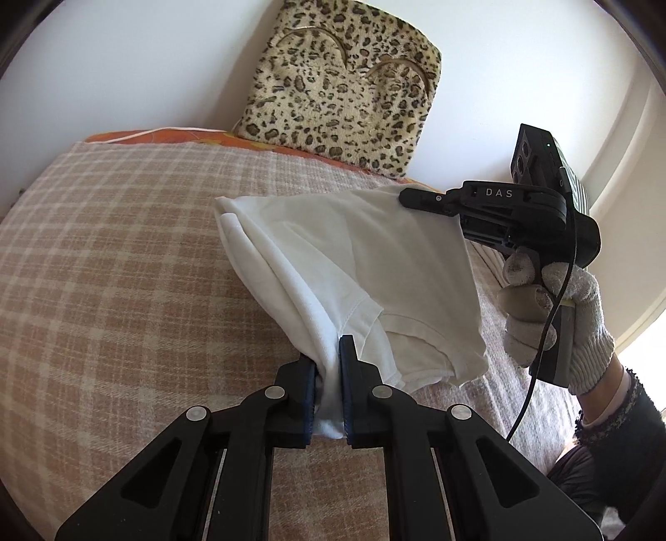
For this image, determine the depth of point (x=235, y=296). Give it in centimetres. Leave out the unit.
19.7

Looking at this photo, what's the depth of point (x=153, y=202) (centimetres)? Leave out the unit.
22.8

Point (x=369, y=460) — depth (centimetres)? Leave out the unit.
14.1

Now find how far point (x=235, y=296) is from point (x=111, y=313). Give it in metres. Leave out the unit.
0.109

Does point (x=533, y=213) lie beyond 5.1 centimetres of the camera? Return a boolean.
True

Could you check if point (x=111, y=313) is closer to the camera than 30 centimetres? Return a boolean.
True

